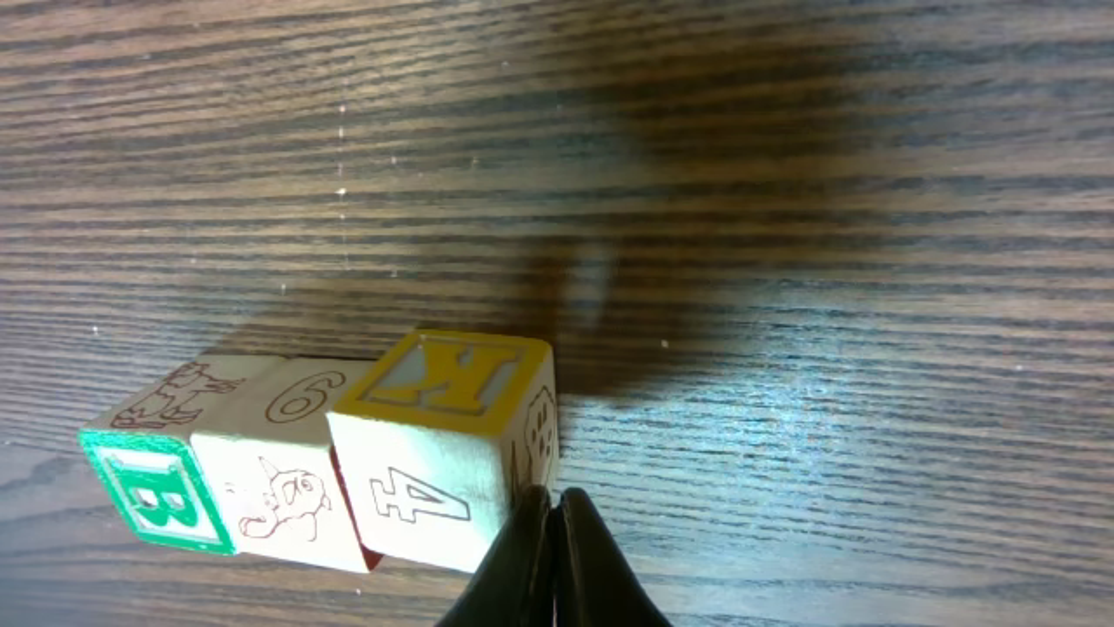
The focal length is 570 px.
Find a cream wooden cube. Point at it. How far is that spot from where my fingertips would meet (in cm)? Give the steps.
Where the fingertips would meet: pixel (550, 518), depth ≈ 9.5 cm
Cream wooden cube: pixel (442, 425), depth ≈ 8.5 cm
Forward = object depth - fingertip depth = 8.5 - 9.5 = -1.0 cm
Right of the fingertips ≈ -1.6 cm
Down from the fingertips ≈ -1.8 cm
Total distance = sqrt(forward^2 + right^2 + down^2) = sqrt((-1.0)^2 + (-1.6)^2 + (-1.8)^2) = 2.6 cm
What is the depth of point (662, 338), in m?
0.101
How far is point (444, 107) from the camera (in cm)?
9.3
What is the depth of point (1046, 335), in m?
0.083
